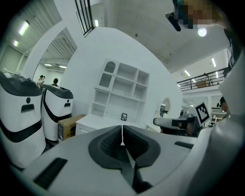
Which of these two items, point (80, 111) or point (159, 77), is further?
point (159, 77)

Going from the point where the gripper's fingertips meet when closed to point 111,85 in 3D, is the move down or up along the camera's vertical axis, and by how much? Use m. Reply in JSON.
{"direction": "up", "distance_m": 0.288}

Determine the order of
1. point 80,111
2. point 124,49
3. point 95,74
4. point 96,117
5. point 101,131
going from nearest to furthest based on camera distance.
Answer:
point 101,131 → point 96,117 → point 80,111 → point 95,74 → point 124,49

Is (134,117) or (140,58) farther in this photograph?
(140,58)

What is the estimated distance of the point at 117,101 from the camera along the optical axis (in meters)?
1.384

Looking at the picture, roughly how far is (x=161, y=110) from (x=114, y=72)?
6.030ft

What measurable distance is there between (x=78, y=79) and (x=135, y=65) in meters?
1.644

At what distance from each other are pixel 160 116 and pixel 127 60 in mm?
1985

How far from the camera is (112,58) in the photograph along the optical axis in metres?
1.486

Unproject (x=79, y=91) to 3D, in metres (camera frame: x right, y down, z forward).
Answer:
(-1.046, -0.160, 1.265)

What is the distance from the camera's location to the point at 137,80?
1534 mm

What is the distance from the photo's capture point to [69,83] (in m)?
1.234

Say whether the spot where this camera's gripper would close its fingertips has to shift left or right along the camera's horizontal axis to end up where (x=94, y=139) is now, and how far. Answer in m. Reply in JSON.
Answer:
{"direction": "left", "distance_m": 0.039}

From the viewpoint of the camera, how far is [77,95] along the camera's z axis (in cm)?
124.4

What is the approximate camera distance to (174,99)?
1873 mm

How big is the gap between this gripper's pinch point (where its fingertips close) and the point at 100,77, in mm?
1141

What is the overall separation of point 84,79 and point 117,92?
91.7cm

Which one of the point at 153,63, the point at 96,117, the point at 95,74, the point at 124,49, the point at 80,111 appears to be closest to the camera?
the point at 96,117

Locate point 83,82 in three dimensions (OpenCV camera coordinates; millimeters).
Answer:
(-954, -376, 1299)

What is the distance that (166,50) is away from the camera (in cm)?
240.4

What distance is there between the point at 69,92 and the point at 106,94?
779 mm

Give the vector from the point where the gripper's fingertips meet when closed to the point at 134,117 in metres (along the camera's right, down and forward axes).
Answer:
(0.322, 0.466, 1.331)

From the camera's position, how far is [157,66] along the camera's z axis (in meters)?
1.797

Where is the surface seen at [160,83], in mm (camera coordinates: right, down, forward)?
(1323, -481, 1743)

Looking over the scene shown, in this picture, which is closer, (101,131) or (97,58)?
(101,131)

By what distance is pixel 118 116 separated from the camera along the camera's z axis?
1.355 meters

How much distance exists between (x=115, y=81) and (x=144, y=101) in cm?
83.3
